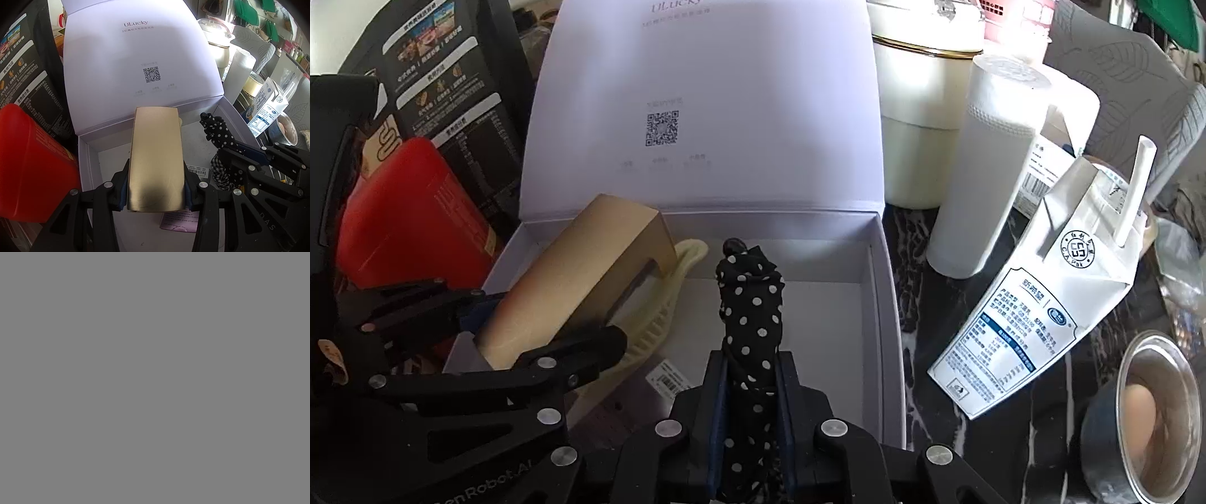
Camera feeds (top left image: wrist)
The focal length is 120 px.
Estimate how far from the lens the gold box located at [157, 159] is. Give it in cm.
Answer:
about 9.4cm
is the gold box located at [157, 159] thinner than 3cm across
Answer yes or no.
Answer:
no
